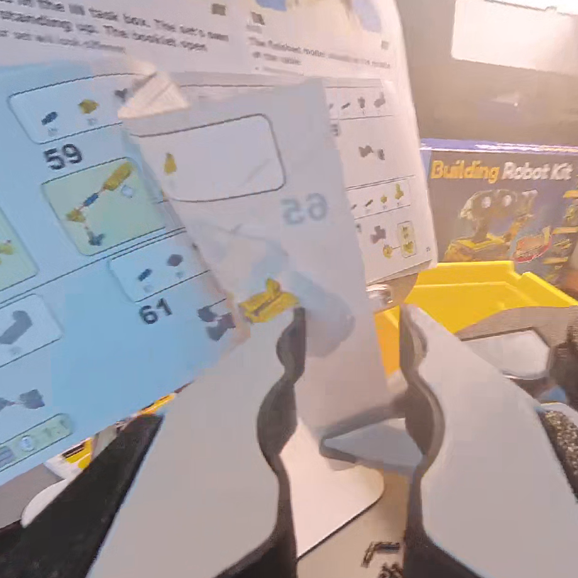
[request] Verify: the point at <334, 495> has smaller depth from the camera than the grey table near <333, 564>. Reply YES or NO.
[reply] NO
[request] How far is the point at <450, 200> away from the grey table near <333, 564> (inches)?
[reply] About 16.1 inches, straight-line.
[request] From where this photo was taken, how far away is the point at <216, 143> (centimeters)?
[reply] Its depth is about 13.1 centimeters.
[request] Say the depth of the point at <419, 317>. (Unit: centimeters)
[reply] 12.3 centimeters from the camera.
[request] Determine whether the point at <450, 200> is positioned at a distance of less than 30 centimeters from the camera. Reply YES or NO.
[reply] NO
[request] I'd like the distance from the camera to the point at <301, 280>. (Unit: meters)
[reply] Estimated at 0.147 meters.
